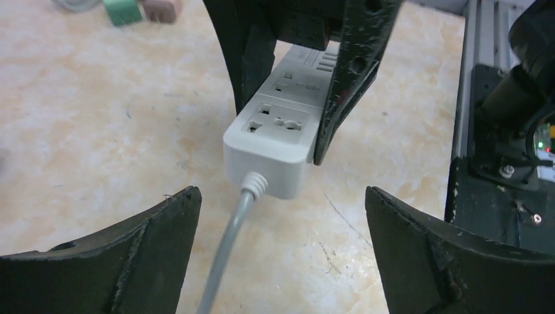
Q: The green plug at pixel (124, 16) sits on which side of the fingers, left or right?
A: I'm going with left.
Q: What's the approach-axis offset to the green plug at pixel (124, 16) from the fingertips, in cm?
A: 33 cm or so.
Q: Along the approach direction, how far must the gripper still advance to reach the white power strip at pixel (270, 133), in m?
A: It's 0.03 m.
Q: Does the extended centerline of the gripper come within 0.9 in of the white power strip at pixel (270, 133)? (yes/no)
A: yes
